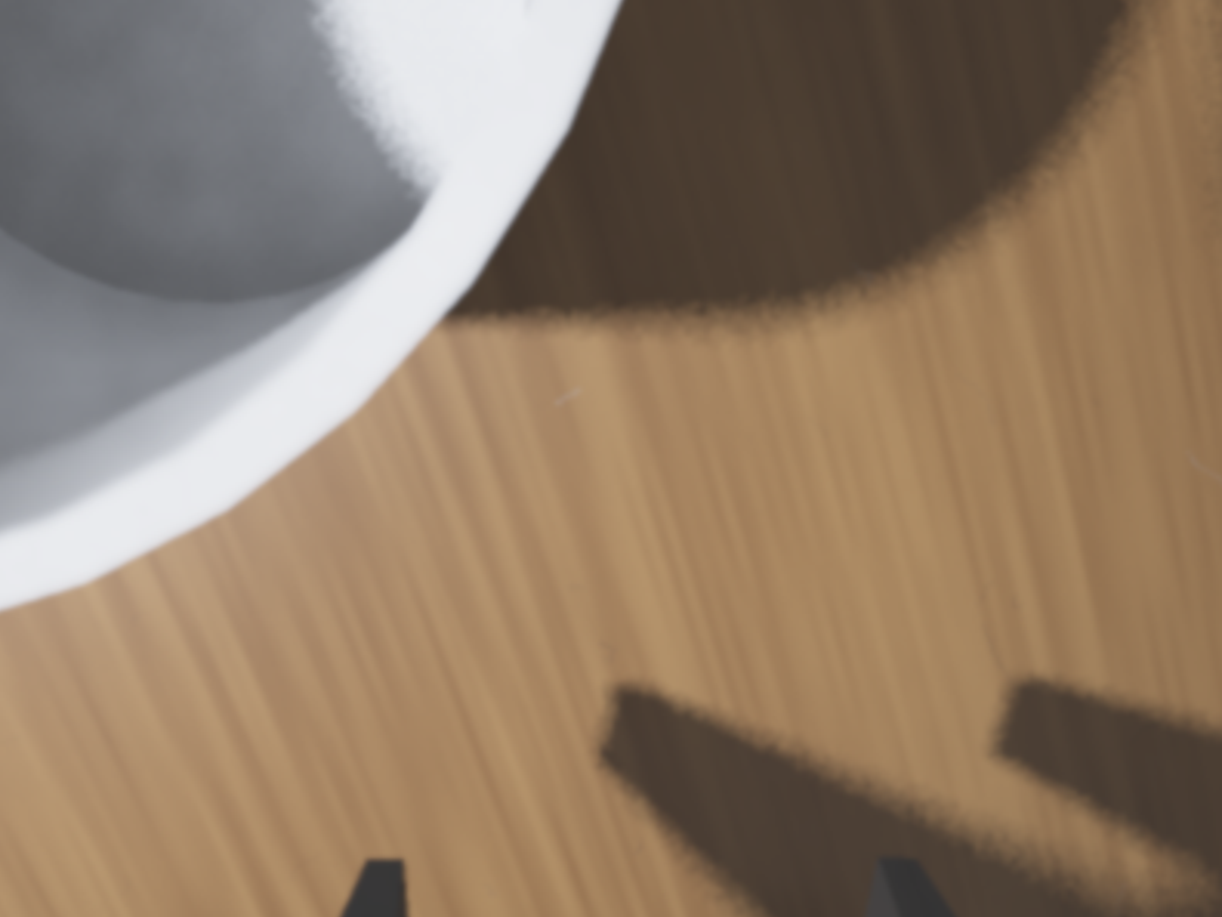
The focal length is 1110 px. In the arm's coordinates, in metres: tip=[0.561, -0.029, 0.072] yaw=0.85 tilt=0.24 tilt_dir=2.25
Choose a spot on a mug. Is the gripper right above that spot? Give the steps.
Mug: at (115, 186)
Going straight down, the gripper lands at: (596, 689)
Error right in the picture ≈ -0.058 m
Error up in the picture ≈ 0.068 m
Picture right, in the arm's axes = (cos(yaw), sin(yaw)) = (cos(0.85), sin(0.85)) = (0.660, 0.751)
Picture up, in the arm's axes = (-sin(yaw), cos(yaw)) = (-0.751, 0.660)
Move = error right × picture right + error up × picture up = -0.058 × (0.660, 0.751) + 0.068 × (-0.751, 0.660) = (-0.089, 0.001) m
Goal = tip + move = (0.561, -0.029) + (-0.089, 0.001) = (0.472, -0.028) m
Length of the move = √((-0.089)² + 0.001²) = 0.089 m
Lined up (within 0.02 m)? 0.089 ≥ 0.02, so no
